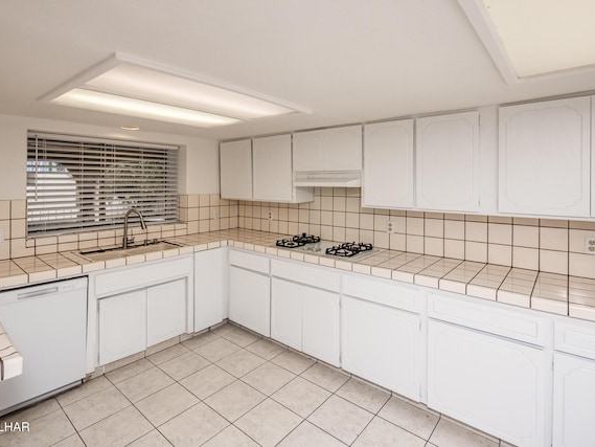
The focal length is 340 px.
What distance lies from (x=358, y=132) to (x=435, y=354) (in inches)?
66.9

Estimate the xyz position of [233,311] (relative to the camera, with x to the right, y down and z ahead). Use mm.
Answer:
(-652, 896, 3454)

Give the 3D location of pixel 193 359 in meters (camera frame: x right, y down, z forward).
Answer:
(-0.89, 1.16, 2.89)

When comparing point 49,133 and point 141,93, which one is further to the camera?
point 49,133

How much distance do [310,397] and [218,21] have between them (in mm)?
2313

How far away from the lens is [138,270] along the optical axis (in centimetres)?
274

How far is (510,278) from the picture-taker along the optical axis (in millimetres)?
2119

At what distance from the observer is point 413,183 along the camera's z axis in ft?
8.17

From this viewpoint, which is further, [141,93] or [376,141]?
[376,141]

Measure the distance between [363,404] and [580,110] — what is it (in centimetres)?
218

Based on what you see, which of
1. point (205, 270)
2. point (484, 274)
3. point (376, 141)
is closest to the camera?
point (484, 274)

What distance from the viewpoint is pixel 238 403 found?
7.62 ft

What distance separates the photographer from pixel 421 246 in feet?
9.13

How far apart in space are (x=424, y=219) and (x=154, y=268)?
2266 mm

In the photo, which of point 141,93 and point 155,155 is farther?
point 155,155

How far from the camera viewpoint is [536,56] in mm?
1424

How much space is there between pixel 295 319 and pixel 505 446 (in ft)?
5.22

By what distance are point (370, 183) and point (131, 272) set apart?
6.66 ft

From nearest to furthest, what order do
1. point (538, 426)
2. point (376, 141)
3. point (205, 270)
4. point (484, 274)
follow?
point (538, 426), point (484, 274), point (376, 141), point (205, 270)

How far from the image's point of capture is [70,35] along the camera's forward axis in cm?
119

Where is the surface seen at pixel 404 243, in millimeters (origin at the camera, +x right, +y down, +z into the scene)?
(893, 167, 2877)

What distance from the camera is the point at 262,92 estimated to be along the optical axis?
1.92 meters

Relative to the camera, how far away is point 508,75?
5.15 feet
